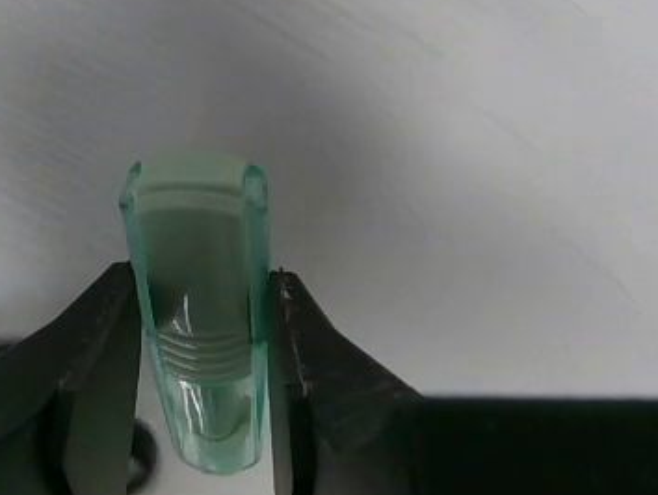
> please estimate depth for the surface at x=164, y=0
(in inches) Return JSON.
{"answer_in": 5.1}
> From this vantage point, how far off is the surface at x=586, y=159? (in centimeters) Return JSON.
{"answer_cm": 16.0}
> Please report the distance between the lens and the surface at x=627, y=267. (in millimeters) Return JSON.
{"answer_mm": 180}
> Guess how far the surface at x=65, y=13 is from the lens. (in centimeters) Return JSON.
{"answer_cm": 12.8}
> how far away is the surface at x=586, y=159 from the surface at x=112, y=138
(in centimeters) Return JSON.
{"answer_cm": 9.9}
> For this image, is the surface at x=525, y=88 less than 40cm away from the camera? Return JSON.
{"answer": true}
